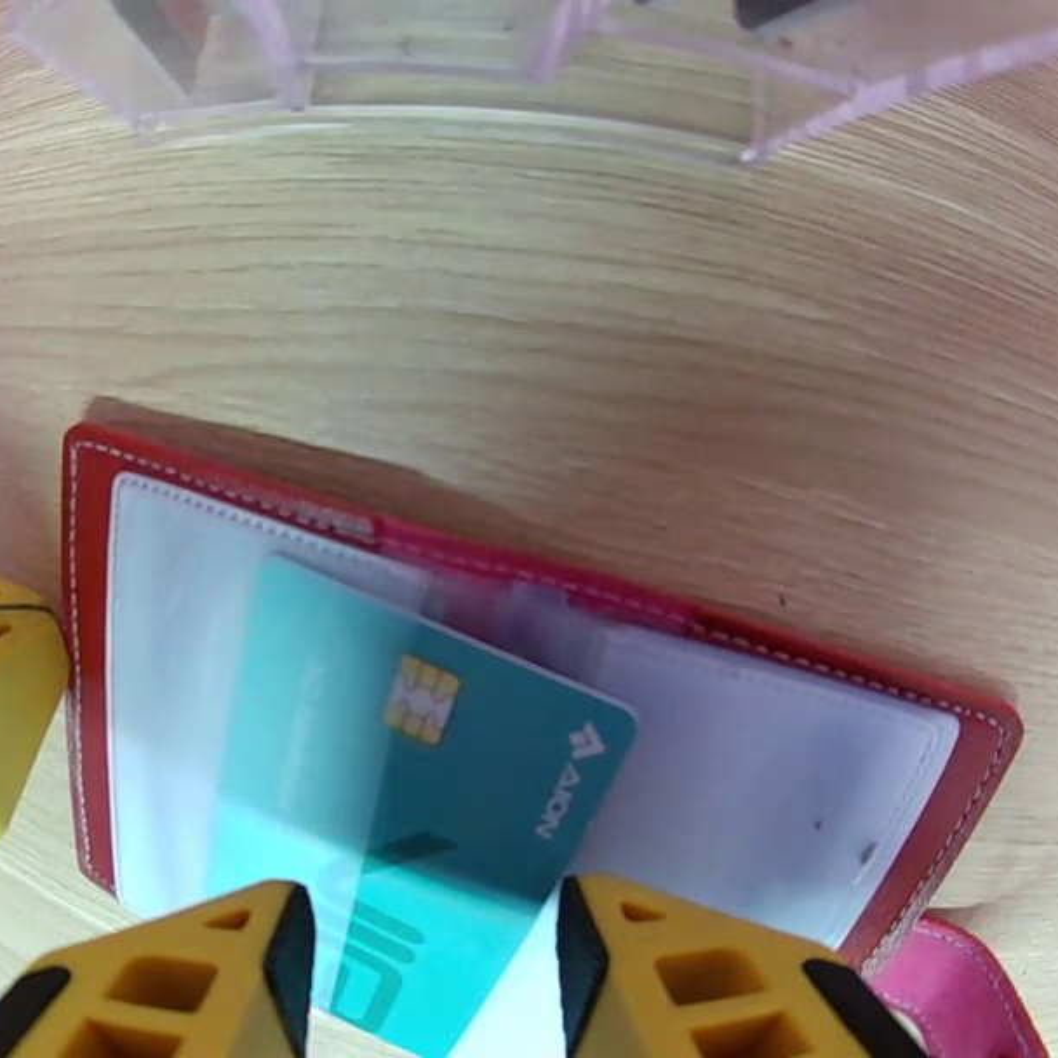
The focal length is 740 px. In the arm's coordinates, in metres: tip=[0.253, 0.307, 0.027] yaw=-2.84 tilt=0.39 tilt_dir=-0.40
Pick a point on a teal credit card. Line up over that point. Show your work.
Teal credit card: at (456, 749)
Where the gripper would land: (457, 876)
Offset right in the image ≈ -0.001 m
Offset up in the image ≈ 0.021 m
Image right, in the arm's axes = (cos(yaw), sin(yaw)) = (cos(-2.84), sin(-2.84)) = (-0.955, -0.297)
Image up, in the arm's axes = (-sin(yaw), cos(yaw)) = (0.297, -0.955)
Move = offset right × image right + offset up × image up = -0.001 × (-0.955, -0.297) + 0.021 × (0.297, -0.955) = (0.007, -0.020) m
New position = tip + move = (0.253, 0.307) + (0.007, -0.020) = (0.260, 0.287) m
Length of the move = √(0.007² + (-0.020)²) = 0.021 m
Lined up before the move (within 0.02 m)? 0.021 ≥ 0.02, so no
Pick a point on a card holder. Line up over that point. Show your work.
Card holder: at (785, 749)
Where the gripper would land: (457, 876)
Offset right in the image ≈ 0.043 m
Offset up in the image ≈ 0.023 m
Image right, in the arm's axes = (cos(yaw), sin(yaw)) = (cos(-2.84), sin(-2.84)) = (-0.955, -0.297)
Image up, in the arm's axes = (-sin(yaw), cos(yaw)) = (0.297, -0.955)
Move = offset right × image right + offset up × image up = 0.043 × (-0.955, -0.297) + 0.023 × (0.297, -0.955) = (-0.034, -0.035) m
New position = tip + move = (0.253, 0.307) + (-0.034, -0.035) = (0.219, 0.272) m
Length of the move = √((-0.034)² + (-0.035)²) = 0.049 m
Lined up before the move (within 0.02 m)? 0.049 ≥ 0.02, so no
